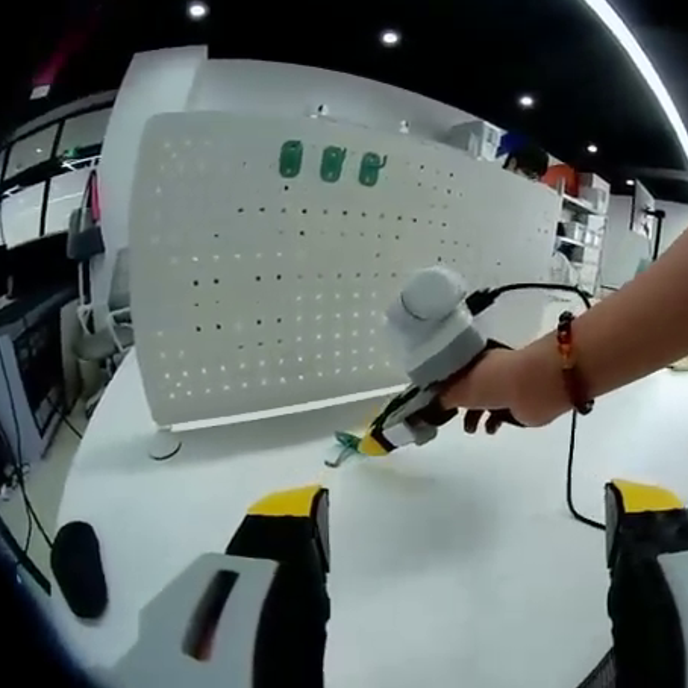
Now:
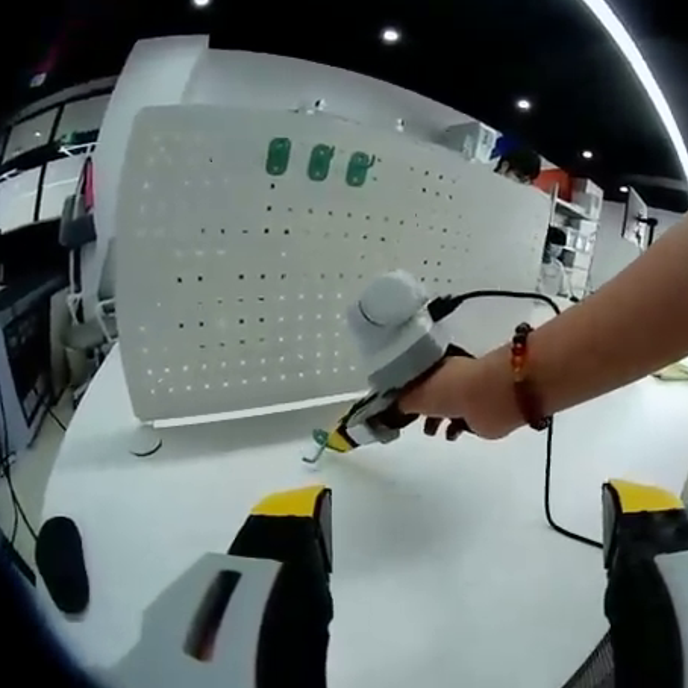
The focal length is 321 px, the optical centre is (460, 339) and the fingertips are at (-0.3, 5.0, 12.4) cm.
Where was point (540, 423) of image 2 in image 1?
[585, 407]
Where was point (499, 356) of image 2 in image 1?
[542, 346]
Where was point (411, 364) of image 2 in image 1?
[452, 357]
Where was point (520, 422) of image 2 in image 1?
[567, 407]
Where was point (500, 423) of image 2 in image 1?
[546, 410]
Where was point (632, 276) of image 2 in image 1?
[660, 267]
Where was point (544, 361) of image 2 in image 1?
[586, 349]
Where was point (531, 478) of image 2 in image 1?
[556, 469]
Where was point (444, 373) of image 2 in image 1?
[486, 365]
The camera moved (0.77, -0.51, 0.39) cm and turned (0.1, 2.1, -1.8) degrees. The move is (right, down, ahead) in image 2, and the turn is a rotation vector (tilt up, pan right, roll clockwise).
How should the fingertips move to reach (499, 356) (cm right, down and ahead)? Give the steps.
Same point in image 1: (542, 346)
Lens distortion: too large to triangulate
Estimated depth ≈ 20.9 cm
Right of the camera = (x - centre x) × depth / focal length = (499 - 460) × 20.9 / 321 = 2.5 cm
Down from the camera = (y - centre y) × depth / focal length = (356 - 339) × 20.9 / 321 = 1.1 cm
From the fingertips = (right, down, depth) - fingertips = (2.5, 1.1, 20.9) - (-0.3, 5.0, 12.4) = (2.8, -3.9, 8.5) cm
Between the fingers? no
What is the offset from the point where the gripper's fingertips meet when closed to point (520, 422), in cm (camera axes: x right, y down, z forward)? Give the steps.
Same point in image 1: (567, 407)
Lens distortion: too large to triangulate
Estimated depth ≈ 21.3 cm
Right of the camera ≈ 4.1 cm
Down from the camera ≈ 5.6 cm
From the fingertips = (right, down, depth) - fingertips = (4.1, 5.6, 21.3) - (-0.3, 5.0, 12.4) = (4.4, 0.6, 8.9) cm
Between the fingers? no
